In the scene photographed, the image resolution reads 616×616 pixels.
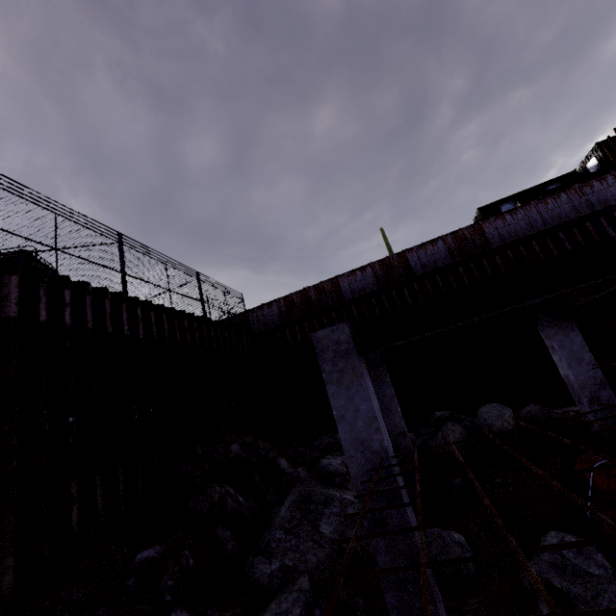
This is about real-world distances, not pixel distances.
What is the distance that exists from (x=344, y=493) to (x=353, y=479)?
432 cm

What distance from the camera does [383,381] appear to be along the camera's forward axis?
30.2 feet

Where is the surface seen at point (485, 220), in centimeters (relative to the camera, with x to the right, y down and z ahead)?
(926, -454, 1606)

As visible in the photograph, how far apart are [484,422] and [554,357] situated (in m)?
2.60

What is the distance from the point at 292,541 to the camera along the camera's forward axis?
6.17 meters

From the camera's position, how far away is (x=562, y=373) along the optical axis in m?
8.31

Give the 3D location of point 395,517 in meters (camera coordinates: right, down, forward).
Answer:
(1.15, 2.76, 4.05)

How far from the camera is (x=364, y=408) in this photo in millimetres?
4461

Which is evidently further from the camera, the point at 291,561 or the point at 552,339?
the point at 552,339

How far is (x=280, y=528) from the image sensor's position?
6457mm

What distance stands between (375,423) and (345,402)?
20.1 inches

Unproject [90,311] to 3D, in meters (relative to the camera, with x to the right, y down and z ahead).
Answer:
(-5.23, 0.08, 7.42)

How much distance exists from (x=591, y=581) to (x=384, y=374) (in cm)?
553

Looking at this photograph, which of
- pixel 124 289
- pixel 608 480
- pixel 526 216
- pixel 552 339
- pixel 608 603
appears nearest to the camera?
pixel 608 603

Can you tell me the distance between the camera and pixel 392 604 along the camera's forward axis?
12.7 feet

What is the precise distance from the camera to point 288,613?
14.4 feet

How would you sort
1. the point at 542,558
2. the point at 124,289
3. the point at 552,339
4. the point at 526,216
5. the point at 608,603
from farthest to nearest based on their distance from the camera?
the point at 526,216 > the point at 124,289 > the point at 552,339 > the point at 542,558 > the point at 608,603

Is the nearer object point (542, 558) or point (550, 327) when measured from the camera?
point (542, 558)

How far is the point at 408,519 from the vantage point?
4004 mm

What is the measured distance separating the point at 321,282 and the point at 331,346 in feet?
44.5

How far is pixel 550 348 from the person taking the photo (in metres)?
8.50

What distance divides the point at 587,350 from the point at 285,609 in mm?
8803

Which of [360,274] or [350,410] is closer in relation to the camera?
[350,410]
